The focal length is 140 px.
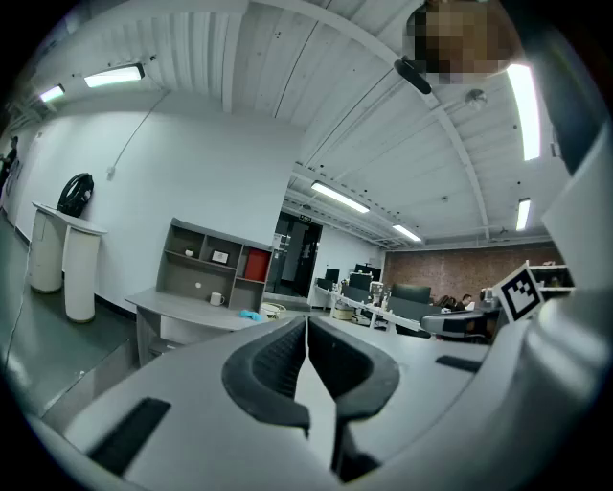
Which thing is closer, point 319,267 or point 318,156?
point 318,156

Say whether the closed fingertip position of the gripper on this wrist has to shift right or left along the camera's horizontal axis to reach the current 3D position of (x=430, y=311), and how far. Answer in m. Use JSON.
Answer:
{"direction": "right", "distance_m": 1.558}

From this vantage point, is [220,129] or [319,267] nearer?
[220,129]

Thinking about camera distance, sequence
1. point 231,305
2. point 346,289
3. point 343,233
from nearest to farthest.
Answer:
1. point 231,305
2. point 346,289
3. point 343,233

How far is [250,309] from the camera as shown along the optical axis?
1.24 meters

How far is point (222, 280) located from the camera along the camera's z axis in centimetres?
117.7

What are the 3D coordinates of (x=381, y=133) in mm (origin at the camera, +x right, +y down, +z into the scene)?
(951, -1423, 1444)

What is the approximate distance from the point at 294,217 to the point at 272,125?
312.4cm

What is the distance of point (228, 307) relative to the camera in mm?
1059

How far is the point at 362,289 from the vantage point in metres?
2.67

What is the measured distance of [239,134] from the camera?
51.08 inches

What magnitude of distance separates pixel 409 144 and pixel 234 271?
8.360 feet

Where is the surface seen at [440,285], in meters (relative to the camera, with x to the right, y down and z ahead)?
(4.137, 1.212, 3.478)

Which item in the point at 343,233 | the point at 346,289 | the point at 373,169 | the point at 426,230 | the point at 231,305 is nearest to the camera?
the point at 231,305

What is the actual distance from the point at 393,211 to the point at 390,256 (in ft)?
9.30

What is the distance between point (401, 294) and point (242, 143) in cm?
292.7

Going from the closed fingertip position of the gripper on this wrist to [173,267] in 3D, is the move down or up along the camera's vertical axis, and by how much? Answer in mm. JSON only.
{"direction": "down", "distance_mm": 128}

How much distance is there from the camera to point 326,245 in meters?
4.71

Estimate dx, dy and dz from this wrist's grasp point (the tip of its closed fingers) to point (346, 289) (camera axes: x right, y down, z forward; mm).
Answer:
(859, 883, 2923)

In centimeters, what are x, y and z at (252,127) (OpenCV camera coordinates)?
(-63.0, -139.2, 135.7)

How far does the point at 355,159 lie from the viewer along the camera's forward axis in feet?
6.61

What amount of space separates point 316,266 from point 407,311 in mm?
3042

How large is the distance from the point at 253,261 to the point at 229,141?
1307 mm

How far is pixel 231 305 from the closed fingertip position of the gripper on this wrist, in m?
1.34

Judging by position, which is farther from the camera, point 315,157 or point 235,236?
point 315,157

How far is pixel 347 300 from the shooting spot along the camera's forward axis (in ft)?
9.36

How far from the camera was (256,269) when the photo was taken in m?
1.27
